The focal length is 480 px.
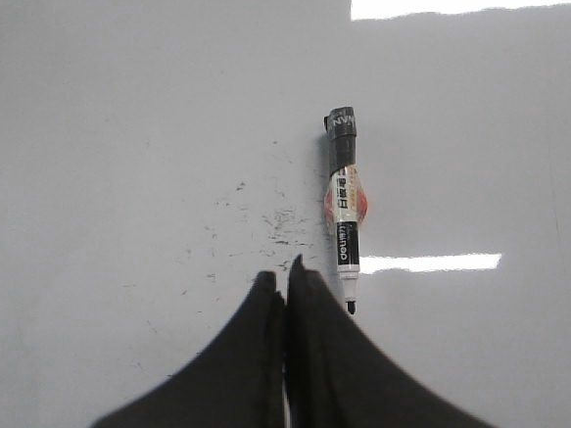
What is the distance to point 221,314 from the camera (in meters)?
0.33

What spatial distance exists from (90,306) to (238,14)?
0.786 ft

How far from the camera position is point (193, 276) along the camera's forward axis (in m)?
0.34

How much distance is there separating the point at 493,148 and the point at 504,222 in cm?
5.4

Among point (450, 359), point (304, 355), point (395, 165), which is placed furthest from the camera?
point (395, 165)

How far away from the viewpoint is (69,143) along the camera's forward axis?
354mm

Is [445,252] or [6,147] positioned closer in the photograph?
[445,252]

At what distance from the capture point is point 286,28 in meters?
0.36

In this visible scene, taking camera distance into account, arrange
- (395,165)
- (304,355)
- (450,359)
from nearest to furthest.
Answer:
(304,355) < (450,359) < (395,165)

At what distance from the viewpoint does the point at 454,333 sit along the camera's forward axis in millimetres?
323

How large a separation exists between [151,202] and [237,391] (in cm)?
29.3

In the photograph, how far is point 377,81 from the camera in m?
0.35

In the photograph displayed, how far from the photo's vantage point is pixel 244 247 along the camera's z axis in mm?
338

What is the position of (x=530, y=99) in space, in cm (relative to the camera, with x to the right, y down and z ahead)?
(17.8, -8.3, 34.7)

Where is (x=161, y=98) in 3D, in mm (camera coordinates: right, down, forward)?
(-93, -86, 358)

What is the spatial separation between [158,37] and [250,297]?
0.31m

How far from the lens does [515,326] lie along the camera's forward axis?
1.059ft

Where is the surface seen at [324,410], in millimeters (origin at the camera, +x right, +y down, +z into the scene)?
(6, 28, 69)

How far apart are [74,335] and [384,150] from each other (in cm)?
24.9

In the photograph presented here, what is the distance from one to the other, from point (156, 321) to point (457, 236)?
21.5 cm

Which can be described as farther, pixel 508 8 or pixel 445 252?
pixel 508 8

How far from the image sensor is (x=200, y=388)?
0.226ft

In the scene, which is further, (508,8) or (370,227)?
(508,8)
